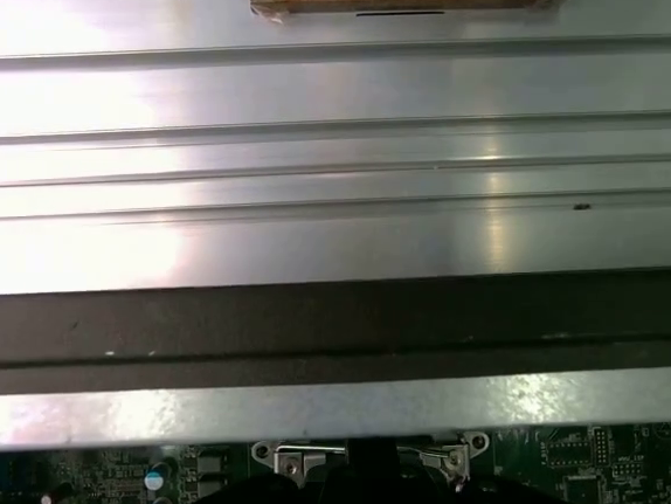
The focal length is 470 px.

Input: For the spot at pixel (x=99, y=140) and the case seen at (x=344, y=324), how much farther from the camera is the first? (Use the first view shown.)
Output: Seen from the camera, the spot at pixel (x=99, y=140) lies further off than the case seen at (x=344, y=324) by about 182 mm.
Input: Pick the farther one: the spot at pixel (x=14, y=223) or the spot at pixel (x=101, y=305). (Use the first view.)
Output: Of the spot at pixel (x=14, y=223) and the spot at pixel (x=101, y=305), the one farther from the camera is the spot at pixel (x=14, y=223).
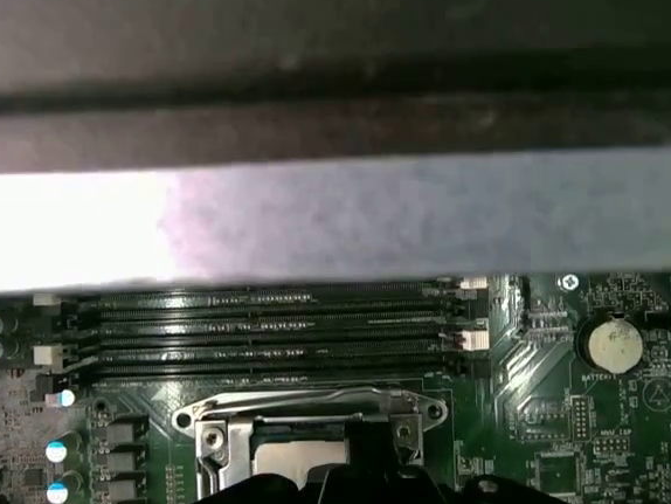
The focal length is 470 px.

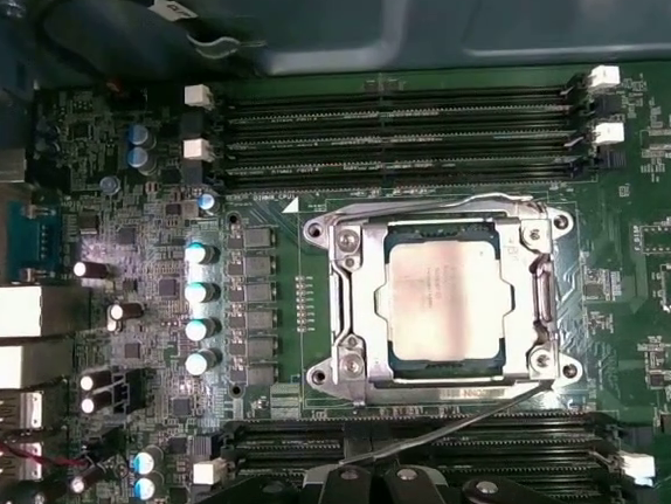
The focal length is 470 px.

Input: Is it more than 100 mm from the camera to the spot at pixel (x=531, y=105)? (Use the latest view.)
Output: Yes
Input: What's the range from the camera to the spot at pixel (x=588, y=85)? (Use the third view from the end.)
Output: The scene depth at the spot at pixel (x=588, y=85) is 237 mm.
